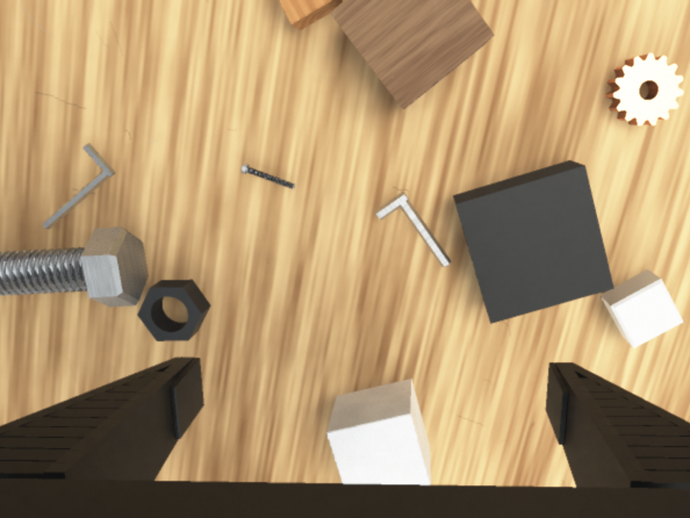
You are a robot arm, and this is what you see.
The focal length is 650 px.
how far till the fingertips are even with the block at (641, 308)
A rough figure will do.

The block at (641, 308) is 14 cm ahead.

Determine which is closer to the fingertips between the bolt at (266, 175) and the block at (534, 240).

The block is nearest.

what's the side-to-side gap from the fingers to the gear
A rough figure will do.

11 cm right or so.

